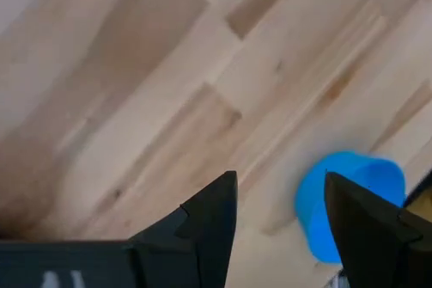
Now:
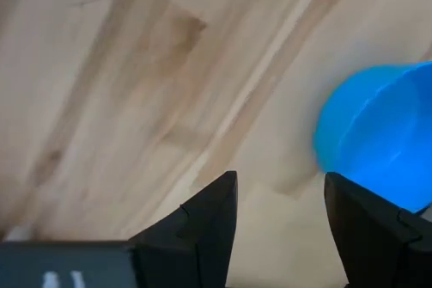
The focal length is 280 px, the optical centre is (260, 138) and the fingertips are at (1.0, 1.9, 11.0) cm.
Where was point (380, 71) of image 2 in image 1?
[344, 157]
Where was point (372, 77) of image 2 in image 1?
[340, 162]
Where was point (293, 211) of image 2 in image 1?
[273, 249]
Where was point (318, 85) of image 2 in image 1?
[304, 160]
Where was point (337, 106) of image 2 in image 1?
[317, 177]
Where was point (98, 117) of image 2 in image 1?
[156, 169]
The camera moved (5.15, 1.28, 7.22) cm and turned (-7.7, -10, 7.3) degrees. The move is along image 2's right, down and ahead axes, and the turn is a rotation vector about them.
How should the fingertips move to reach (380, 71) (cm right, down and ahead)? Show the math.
In image 1: (344, 157)
Lens distortion: small
Without the rotation = (344, 157) rotated by (7.7, 10, -7.3) degrees = (400, 104)
Shift in y = 104 - 71 = 33 px
Pixels from centre = 104 - 138 = -34 px
Depth = (focal length * move down - pixels from centre * move ahead) / shift = (280 * 1.28 - (-34) * 7.22) / 33 = (358.4 - (-245.48)) / 33 = 603.88 / 33 = 18.3 cm
Right of the camera = (x - centre x) * depth / focal length = (380 - 260) * 18.3 / 280 = 7.8 cm
Down from the camera = (y - centre y) * depth / focal length = (71 - 138) * 18.3 / 280 = -4.4 cm
Offset = (right, down, depth) - fingertips = (7.8, -4.4, 18.3) - (1.0, 1.9, 11.0) = (6.8, -6.3, 7.3) cm
Is that point where the fingertips would close? no
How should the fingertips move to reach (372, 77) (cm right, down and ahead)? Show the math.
In image 1: (340, 162)
Lens distortion: small
Without the rotation = (340, 162) rotated by (7.7, 10, -7.3) degrees = (396, 110)
Shift in y = 110 - 77 = 33 px
Pixels from centre = 110 - 138 = -28 px
Depth = (focal length * move down - pixels from centre * move ahead) / shift = (280 * 1.28 - (-28) * 7.22) / 33 = (358.4 - (-202.16)) / 33 = 560.56 / 33 = 17.0 cm
Right of the camera = (x - centre x) * depth / focal length = (372 - 260) * 17.0 / 280 = 6.8 cm
Down from the camera = (y - centre y) * depth / focal length = (77 - 138) * 17.0 / 280 = -3.7 cm
Offset = (right, down, depth) - fingertips = (6.8, -3.7, 17.0) - (1.0, 1.9, 11.0) = (5.8, -5.6, 6.0) cm
Is that point where the fingertips would close? no
